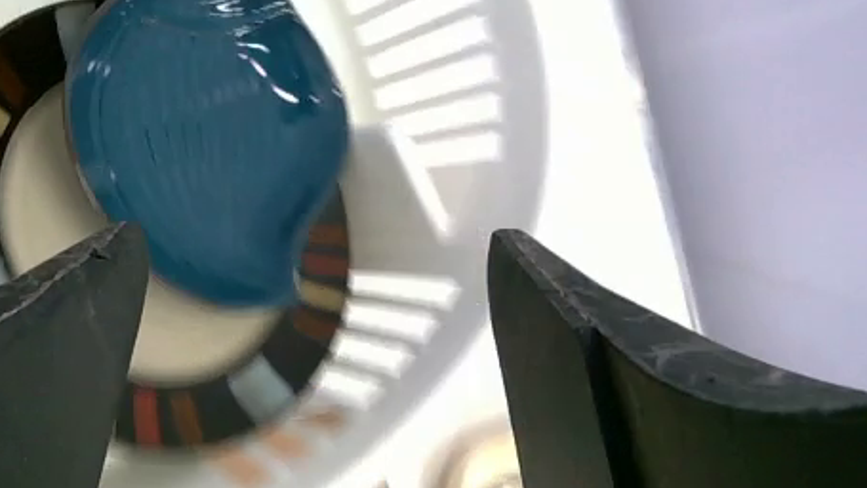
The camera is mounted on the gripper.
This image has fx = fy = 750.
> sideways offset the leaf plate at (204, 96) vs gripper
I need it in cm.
left 5.8
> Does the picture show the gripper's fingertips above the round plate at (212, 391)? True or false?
true
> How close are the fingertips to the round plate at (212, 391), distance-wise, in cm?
21.8
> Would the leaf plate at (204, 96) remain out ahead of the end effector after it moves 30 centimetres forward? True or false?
false
